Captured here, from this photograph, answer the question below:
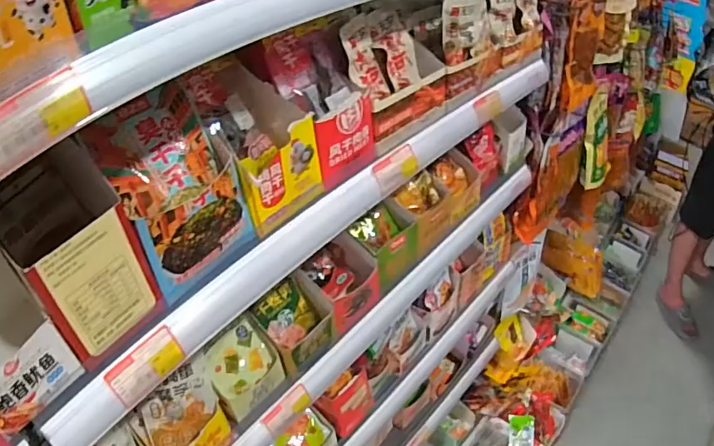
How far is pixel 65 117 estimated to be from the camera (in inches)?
10.38

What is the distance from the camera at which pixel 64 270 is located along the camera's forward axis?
0.320 metres

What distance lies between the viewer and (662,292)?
1.781 metres

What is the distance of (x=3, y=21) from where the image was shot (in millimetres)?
223

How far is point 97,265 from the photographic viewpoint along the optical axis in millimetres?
343

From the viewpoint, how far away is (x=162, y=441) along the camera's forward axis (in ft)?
1.641

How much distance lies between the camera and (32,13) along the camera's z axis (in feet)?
0.778

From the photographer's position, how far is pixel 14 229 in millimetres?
400

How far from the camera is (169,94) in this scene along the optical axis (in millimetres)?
421

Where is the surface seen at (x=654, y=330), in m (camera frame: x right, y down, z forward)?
(1.129, 0.362, 1.673)

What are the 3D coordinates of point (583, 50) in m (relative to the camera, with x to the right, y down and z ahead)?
(0.469, -0.389, 0.977)
